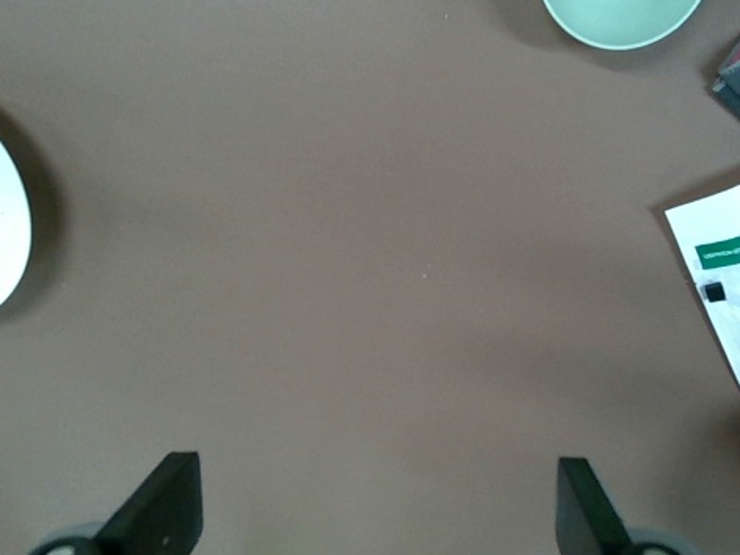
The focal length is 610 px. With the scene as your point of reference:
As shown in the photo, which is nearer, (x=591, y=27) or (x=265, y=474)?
(x=591, y=27)

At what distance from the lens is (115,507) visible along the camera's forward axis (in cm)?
65.9

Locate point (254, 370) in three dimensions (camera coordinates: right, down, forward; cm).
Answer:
(-10.7, 8.7, 58.5)

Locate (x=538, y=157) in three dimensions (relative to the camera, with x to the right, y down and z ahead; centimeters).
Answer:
(13.9, -9.9, 48.6)

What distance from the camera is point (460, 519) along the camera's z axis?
0.612 meters

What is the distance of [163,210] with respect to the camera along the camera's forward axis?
0.544 m

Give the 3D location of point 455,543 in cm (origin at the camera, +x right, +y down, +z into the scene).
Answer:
(8.8, 27.0, 62.2)

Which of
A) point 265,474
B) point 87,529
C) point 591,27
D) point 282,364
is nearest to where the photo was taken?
point 591,27

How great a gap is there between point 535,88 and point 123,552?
0.441 meters

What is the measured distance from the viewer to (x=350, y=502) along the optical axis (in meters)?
0.622

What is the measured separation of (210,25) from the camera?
0.487 metres

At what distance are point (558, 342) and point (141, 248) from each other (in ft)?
1.255

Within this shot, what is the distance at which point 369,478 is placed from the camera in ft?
1.998

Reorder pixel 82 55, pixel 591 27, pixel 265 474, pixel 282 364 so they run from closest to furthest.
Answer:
pixel 591 27, pixel 82 55, pixel 282 364, pixel 265 474

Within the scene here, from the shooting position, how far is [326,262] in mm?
540

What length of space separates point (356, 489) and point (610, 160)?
1.299 ft

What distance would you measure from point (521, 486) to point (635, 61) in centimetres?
40.4

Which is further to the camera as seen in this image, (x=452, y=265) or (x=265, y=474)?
(x=265, y=474)

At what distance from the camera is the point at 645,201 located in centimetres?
48.5

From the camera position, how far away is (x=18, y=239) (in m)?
0.544

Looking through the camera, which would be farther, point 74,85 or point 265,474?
point 265,474

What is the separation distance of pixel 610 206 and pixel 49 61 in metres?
0.481

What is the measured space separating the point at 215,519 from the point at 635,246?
1.625ft
